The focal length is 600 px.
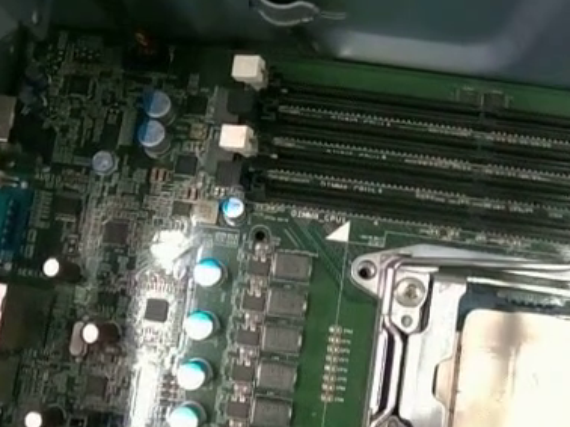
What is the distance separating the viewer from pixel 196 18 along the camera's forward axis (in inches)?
7.11

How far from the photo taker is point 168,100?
17.9cm

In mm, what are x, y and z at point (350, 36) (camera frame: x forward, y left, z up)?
(184, -20, 53)

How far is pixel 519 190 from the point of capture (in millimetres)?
177

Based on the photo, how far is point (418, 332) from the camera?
0.549 feet

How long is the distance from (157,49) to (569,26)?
0.115m

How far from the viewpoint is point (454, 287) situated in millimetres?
168

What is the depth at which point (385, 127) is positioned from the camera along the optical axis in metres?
0.182

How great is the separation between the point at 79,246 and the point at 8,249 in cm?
2.1

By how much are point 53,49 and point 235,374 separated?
11.7cm

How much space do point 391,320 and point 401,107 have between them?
0.210 feet

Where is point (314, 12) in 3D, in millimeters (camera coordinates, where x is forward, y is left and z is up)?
(170, -8, 55)

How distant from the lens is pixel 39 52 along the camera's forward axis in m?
0.194

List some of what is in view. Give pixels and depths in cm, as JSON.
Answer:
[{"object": "cpu", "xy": [527, 397], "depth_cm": 15.9}, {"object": "motherboard", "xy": [312, 313], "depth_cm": 17.4}]

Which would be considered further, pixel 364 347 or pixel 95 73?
pixel 95 73

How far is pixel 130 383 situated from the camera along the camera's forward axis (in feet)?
0.565
